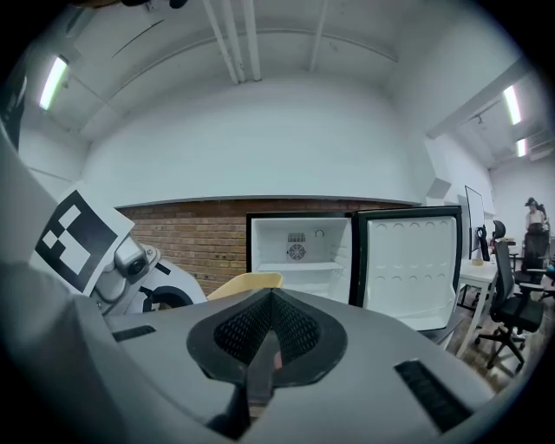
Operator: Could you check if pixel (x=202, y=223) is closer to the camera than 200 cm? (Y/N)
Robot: Y
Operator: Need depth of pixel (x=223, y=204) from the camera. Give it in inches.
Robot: 40.7 in
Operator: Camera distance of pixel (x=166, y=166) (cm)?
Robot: 93.2 cm
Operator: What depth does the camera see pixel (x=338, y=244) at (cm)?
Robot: 54.5 cm
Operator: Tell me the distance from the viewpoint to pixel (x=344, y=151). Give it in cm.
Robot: 91.9 cm
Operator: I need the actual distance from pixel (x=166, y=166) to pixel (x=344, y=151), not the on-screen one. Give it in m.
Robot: 1.564 m
